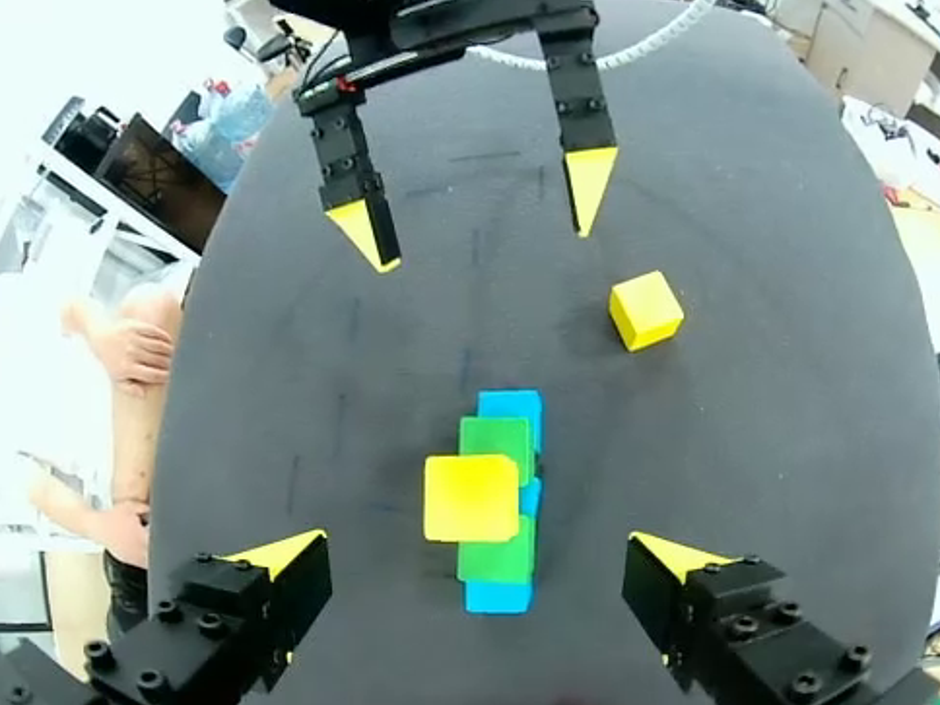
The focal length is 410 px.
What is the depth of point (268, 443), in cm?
26.9
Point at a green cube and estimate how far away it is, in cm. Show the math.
Pixel: (484, 434)
Opposite edges: (458, 448), (532, 451)
Size in pixels = √((532 - 458)² + (451 - 448)²) = 74 px
Actual size ≈ 3.2 cm
Depth = focal length × actual size / size in pixels = 410 × 3.2 / 74 = 17.7 cm
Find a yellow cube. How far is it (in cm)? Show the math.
Pixel: (470, 496)
Opposite edges: (424, 498), (517, 498)
Size in pixels = 517 - 424 = 93 px
Actual size ≈ 3.3 cm
Depth = focal length × actual size / size in pixels = 410 × 3.3 / 93 = 14.5 cm
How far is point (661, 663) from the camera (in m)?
0.18
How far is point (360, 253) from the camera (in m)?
0.29
